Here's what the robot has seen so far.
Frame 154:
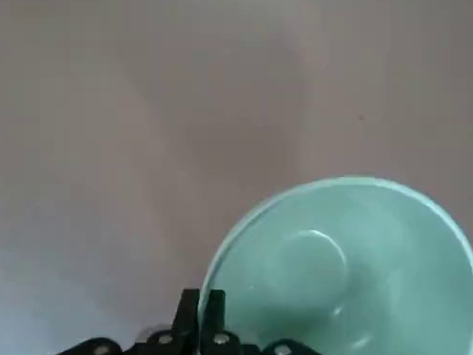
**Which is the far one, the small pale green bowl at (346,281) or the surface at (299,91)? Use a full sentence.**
Ranking the small pale green bowl at (346,281) and the surface at (299,91) by depth, the farther comes out as the surface at (299,91).

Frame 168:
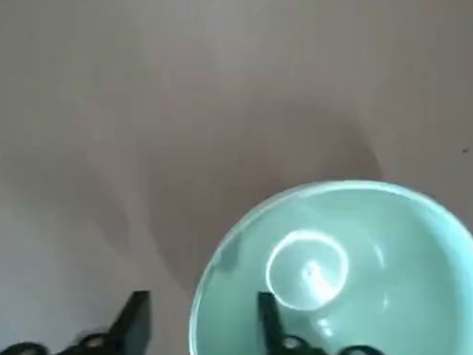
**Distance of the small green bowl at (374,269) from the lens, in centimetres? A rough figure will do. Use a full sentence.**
Relative to the camera, the small green bowl at (374,269) sits at a depth of 18 centimeters.

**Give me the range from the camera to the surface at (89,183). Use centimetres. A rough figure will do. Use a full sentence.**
The estimated depth of the surface at (89,183) from the camera is 18 centimeters.

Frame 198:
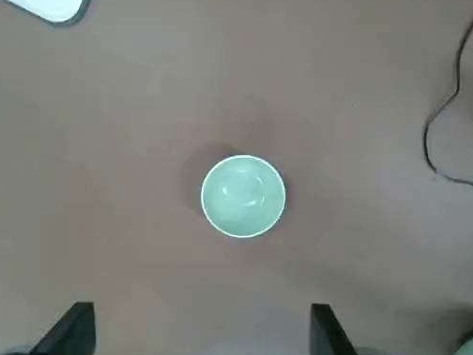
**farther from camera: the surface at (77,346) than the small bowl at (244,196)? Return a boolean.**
false

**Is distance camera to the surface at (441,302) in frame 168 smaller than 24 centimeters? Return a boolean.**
true

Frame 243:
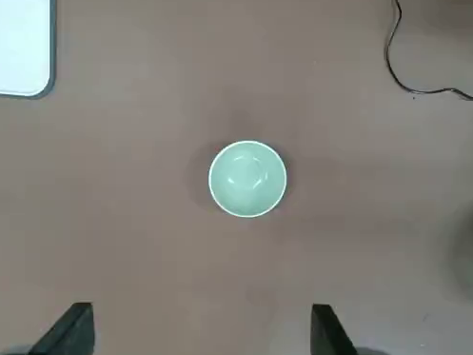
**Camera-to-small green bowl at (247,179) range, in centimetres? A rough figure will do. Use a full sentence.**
In camera coordinates, the small green bowl at (247,179) has a depth of 61 centimeters.

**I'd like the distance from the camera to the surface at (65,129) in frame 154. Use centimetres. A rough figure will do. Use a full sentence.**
The surface at (65,129) in frame 154 lies at roughly 30 centimeters from the camera.

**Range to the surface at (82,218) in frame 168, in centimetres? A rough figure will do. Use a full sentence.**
Seen from the camera, the surface at (82,218) in frame 168 lies at a depth of 18 centimeters.

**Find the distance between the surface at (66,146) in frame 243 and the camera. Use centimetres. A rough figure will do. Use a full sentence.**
The distance between the lens and the surface at (66,146) in frame 243 is 61 centimeters.

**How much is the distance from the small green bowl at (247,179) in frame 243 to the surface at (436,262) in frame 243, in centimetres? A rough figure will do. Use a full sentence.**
Measured point to point, the small green bowl at (247,179) in frame 243 and the surface at (436,262) in frame 243 are 37 centimeters apart.

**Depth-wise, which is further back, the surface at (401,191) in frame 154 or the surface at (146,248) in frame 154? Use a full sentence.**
Out of the surface at (401,191) in frame 154 and the surface at (146,248) in frame 154, the one further from the camera is the surface at (146,248) in frame 154.

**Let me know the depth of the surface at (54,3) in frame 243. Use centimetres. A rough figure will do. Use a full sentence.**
The depth of the surface at (54,3) in frame 243 is 57 centimeters.

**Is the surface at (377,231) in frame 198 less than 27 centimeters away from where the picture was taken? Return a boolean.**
false

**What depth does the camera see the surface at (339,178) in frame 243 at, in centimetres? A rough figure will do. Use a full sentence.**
The surface at (339,178) in frame 243 sits 63 centimeters from the camera.

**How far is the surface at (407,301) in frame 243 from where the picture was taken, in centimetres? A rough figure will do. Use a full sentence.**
In camera coordinates, the surface at (407,301) in frame 243 has a depth of 67 centimeters.

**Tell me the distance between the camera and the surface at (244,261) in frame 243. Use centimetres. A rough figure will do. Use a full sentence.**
In camera coordinates, the surface at (244,261) in frame 243 has a depth of 65 centimeters.

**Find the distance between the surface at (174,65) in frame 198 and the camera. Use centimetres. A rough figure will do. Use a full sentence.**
The camera's distance to the surface at (174,65) in frame 198 comes out to 55 centimeters.

